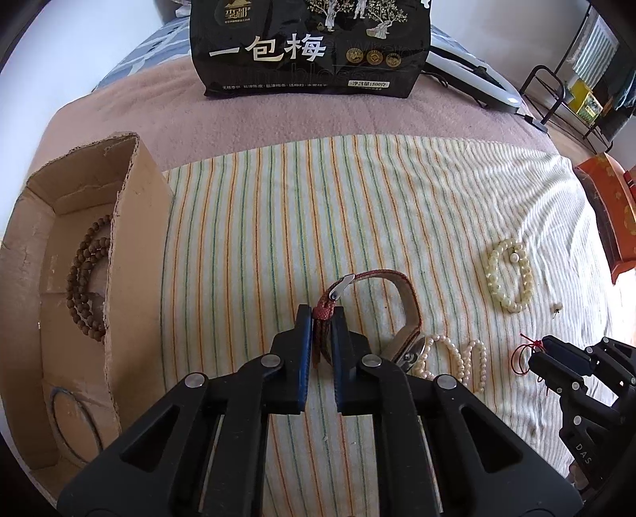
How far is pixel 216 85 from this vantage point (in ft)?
0.650

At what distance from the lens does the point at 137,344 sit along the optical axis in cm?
9.0

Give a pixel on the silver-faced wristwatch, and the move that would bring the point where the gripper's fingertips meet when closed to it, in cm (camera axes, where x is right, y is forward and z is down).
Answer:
(370, 314), offset (3.0, 0.8, 0.3)

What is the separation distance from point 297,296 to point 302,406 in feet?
0.257

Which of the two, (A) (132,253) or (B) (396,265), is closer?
(A) (132,253)

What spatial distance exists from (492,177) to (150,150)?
0.334 m

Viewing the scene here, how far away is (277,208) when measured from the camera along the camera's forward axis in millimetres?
160

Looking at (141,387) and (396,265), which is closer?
(141,387)

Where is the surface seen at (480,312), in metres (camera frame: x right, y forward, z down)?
(0.114, 0.142, 0.044)

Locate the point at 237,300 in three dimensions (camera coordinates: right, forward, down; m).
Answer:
(-0.048, 0.136, 0.029)

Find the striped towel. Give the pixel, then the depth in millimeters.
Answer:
(278,223), 156 millimeters

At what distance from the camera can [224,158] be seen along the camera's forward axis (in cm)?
17.3

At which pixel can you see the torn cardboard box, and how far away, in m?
(131, 255), 0.096 m

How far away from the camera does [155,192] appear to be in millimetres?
126

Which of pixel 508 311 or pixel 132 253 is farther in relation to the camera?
pixel 508 311

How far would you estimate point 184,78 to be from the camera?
0.752ft

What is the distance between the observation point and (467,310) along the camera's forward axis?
0.143m

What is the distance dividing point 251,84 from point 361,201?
0.564 ft

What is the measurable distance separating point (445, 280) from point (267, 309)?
117 mm

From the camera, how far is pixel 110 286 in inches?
2.91
